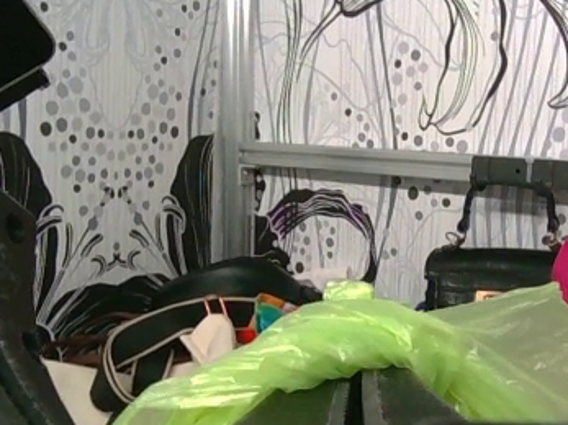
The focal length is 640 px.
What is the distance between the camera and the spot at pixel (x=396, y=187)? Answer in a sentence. In camera coordinates, the spot at pixel (x=396, y=187) has a depth of 0.796 metres.
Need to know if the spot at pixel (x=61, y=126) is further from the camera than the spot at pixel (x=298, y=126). No
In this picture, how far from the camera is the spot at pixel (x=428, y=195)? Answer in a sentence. The estimated depth of the spot at pixel (x=428, y=195) from the camera is 0.770 metres.
